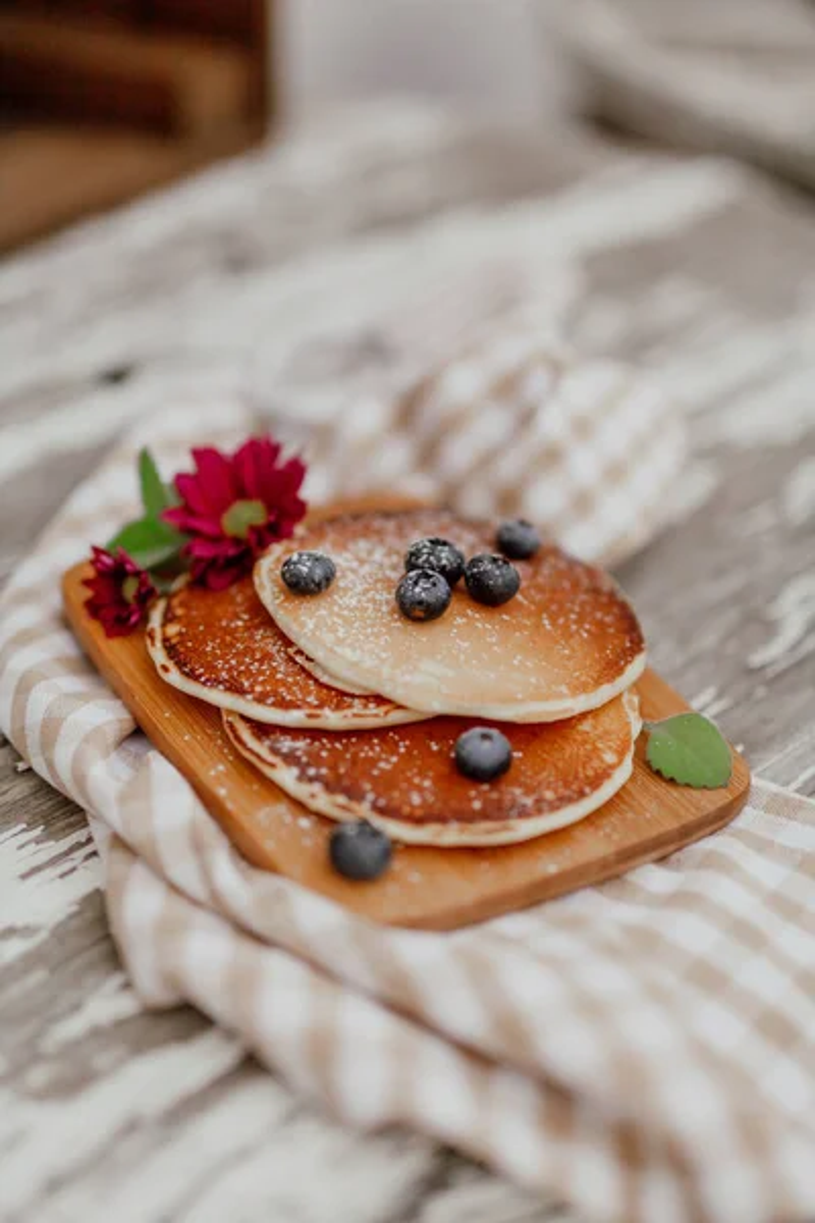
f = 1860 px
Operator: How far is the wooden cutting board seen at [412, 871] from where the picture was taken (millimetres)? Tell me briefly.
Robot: The depth of the wooden cutting board seen at [412, 871] is 471 millimetres.
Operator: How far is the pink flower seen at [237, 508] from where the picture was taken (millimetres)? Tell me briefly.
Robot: The depth of the pink flower seen at [237, 508] is 556 millimetres.
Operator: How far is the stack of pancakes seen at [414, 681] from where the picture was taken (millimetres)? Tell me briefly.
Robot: The depth of the stack of pancakes seen at [414, 681] is 493 millimetres.
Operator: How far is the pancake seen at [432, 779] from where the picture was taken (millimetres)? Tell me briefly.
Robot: The depth of the pancake seen at [432, 779] is 484 millimetres.
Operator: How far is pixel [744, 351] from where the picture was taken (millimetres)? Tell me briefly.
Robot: The depth of pixel [744, 351] is 813 millimetres.
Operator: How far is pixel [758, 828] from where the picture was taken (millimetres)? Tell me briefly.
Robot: The depth of pixel [758, 828] is 511 millimetres.
